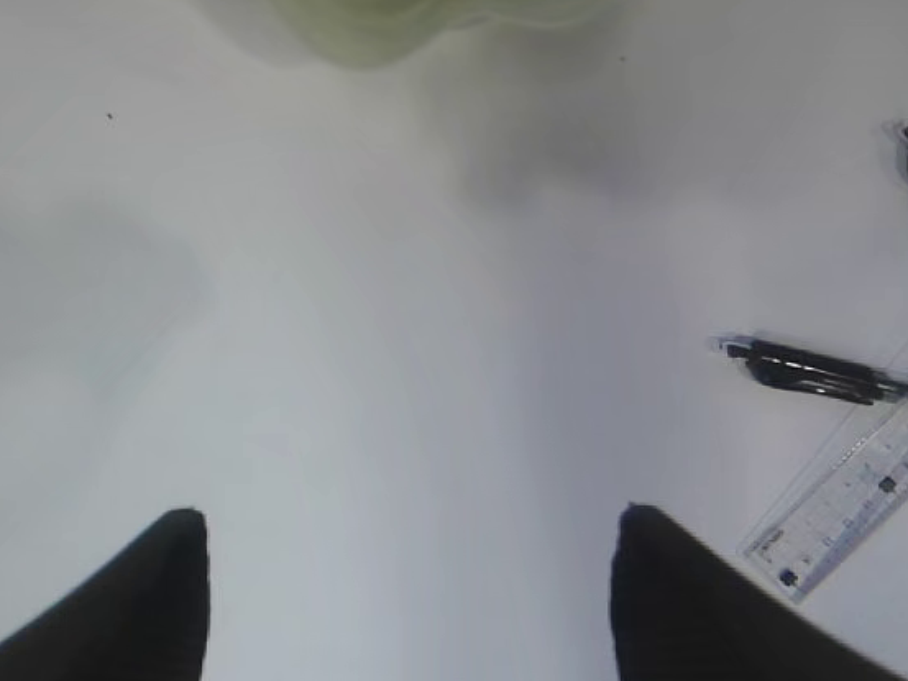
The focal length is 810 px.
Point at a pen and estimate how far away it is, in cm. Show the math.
Pixel: (805, 366)
Edges: (810, 394), (820, 354)
Size in pixels = √((820 - 810)² + (394 - 354)²) = 41 px
Actual size ≈ 1.5 cm
Depth = focal length · actual size / size in pixels = 810 · 1.5 / 41 = 29.6 cm
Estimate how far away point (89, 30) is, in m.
0.305
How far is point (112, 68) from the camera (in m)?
0.306
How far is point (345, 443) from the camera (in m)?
0.308
